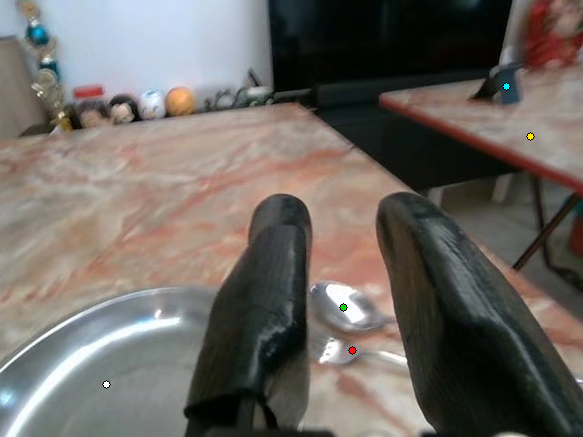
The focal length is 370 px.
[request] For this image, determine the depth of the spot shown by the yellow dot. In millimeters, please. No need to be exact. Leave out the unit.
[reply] 624
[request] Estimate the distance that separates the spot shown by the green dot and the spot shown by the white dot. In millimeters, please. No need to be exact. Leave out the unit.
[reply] 175
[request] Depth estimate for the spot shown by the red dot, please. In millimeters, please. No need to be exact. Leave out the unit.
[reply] 264
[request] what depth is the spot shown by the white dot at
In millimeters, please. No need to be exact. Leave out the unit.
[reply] 248
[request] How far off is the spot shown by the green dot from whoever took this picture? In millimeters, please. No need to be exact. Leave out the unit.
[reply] 276
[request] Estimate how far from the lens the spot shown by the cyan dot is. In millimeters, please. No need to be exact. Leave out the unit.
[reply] 790
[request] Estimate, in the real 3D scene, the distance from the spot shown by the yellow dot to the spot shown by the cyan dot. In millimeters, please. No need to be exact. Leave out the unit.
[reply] 228
